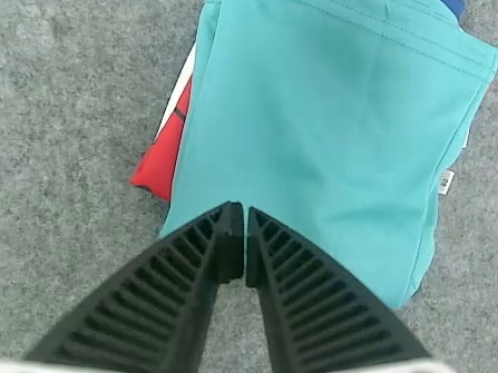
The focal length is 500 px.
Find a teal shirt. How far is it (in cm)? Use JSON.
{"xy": [340, 107], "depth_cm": 26.1}
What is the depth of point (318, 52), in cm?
25.7
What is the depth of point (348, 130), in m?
0.26
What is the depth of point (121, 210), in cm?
28.9
